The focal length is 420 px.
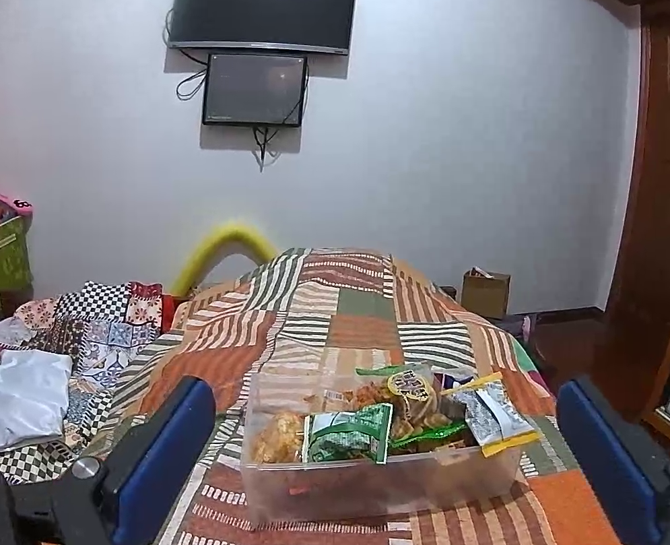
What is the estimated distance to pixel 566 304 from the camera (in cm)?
222.4

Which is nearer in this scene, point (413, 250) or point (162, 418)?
point (162, 418)

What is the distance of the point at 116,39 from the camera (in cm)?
135.9

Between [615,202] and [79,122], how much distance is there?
2870mm

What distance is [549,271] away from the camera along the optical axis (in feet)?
6.939

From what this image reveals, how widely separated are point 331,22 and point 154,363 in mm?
1426

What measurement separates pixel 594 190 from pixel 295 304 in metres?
2.059

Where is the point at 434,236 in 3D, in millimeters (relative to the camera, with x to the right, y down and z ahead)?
(467, -171, 1904)

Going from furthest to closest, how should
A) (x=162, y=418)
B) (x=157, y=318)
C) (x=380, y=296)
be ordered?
(x=157, y=318)
(x=380, y=296)
(x=162, y=418)

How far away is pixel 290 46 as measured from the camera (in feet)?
4.776

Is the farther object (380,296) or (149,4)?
(149,4)

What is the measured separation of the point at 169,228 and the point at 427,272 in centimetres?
120.3

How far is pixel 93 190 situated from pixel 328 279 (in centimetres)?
128.8

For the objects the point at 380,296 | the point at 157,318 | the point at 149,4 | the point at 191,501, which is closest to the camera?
the point at 191,501

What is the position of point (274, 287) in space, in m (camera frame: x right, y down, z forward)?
(-0.124, 0.030, 0.837)

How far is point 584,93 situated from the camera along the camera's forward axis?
1810mm

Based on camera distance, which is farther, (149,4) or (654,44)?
(654,44)

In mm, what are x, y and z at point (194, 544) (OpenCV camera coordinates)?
(-127, 229, 283)

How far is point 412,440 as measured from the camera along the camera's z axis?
33.3 centimetres

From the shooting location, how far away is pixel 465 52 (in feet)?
5.403

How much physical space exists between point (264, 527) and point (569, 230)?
226.9cm

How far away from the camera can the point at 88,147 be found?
4.849 ft

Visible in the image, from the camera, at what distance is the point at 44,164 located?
4.749ft
